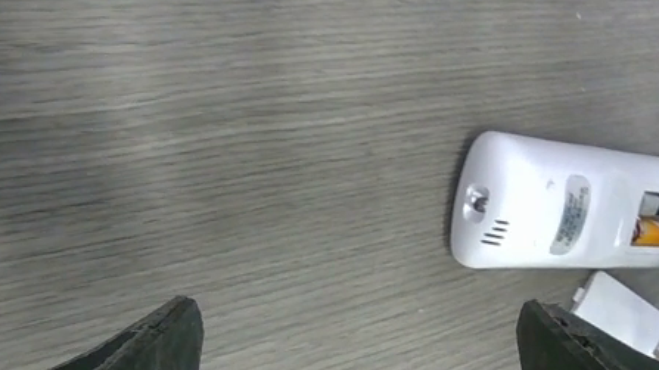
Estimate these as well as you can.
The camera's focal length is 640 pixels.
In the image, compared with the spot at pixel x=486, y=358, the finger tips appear higher.
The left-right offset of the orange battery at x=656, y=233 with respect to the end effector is 109 millimeters right.
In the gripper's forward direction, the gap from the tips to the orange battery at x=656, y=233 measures 76 millimeters.
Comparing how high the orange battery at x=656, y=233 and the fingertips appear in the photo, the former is higher.
